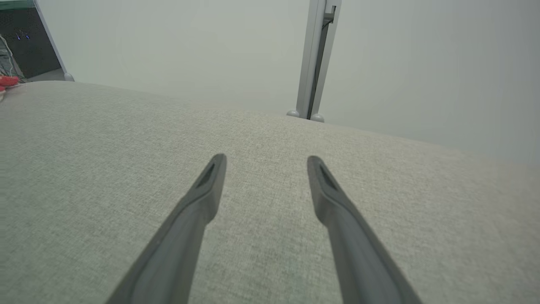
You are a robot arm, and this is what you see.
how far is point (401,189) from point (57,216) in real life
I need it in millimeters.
273 millimetres.
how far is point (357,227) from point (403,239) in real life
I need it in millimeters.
105 millimetres.
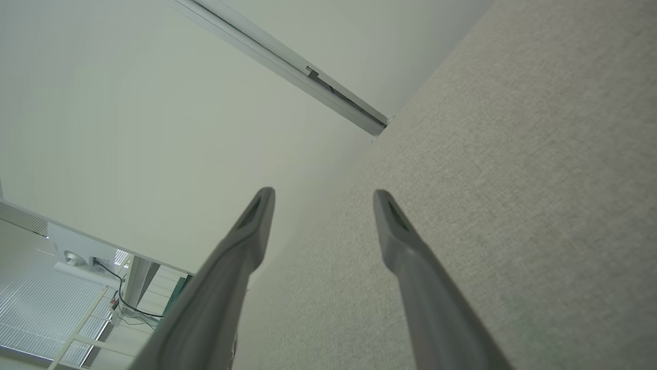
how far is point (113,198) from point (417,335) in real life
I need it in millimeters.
1108 millimetres.
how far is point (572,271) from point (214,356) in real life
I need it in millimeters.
163 millimetres.
